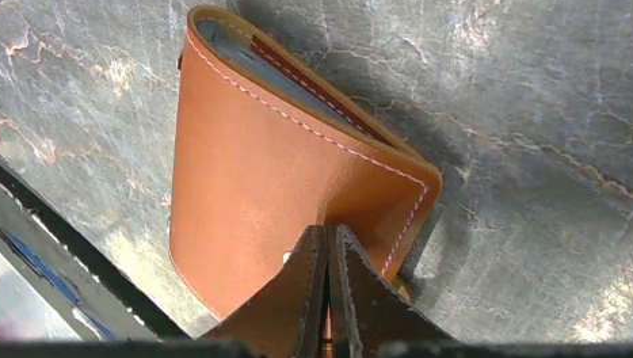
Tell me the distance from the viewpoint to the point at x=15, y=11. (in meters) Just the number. 0.249
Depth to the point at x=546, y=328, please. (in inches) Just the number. 5.4
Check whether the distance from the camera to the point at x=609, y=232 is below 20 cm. yes
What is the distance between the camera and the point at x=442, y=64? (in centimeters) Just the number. 12.0
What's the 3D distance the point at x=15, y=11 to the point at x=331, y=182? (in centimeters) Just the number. 18.5
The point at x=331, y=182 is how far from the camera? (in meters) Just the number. 0.141
